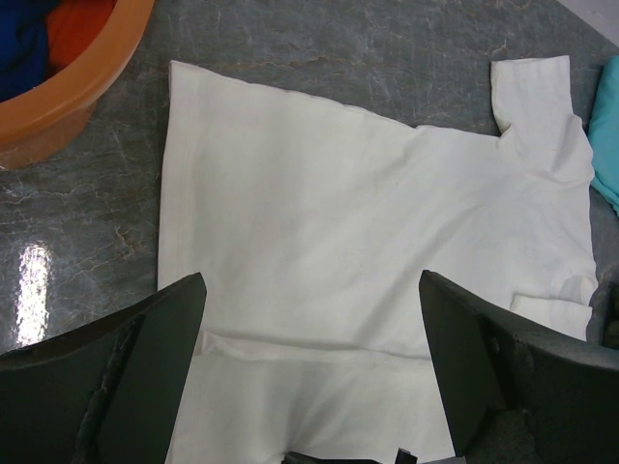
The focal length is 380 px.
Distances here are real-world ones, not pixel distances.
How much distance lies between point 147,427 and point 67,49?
0.686 ft

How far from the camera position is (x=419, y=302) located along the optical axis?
0.402 m

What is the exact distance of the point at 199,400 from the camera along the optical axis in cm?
28.9

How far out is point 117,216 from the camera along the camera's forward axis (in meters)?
0.262

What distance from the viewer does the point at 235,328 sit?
305 mm

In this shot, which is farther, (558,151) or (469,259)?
(558,151)

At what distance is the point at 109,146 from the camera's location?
0.849 ft

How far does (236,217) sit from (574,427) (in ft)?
0.882

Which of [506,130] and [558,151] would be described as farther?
[558,151]

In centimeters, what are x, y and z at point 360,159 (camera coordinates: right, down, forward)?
(4.3, -7.1, 36.4)

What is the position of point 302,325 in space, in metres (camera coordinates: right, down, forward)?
(-0.011, 0.081, 0.335)

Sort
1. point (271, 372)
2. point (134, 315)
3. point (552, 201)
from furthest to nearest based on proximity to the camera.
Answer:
point (552, 201) > point (271, 372) > point (134, 315)

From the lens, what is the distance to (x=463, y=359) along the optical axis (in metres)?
0.105

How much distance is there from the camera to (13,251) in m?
0.233

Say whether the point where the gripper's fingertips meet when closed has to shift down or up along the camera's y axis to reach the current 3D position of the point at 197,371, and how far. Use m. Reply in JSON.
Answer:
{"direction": "down", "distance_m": 0.087}

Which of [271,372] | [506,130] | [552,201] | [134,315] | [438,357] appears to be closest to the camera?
[134,315]

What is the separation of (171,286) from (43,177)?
0.584 ft

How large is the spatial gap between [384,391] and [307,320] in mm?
118

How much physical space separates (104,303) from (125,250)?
0.124ft

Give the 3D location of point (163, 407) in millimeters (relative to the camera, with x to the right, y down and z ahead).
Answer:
(-44, 50, 108)

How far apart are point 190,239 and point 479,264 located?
1.112ft

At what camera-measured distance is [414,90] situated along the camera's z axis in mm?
404

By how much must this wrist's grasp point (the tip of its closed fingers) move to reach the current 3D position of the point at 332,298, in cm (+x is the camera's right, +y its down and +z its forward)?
(1.8, 4.1, 20.1)

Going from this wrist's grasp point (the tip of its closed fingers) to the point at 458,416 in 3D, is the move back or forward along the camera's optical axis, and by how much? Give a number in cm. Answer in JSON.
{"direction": "back", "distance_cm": 4.0}

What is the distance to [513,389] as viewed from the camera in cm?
7.9

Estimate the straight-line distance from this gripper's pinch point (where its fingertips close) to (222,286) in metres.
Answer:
0.168

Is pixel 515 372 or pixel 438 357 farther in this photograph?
pixel 438 357
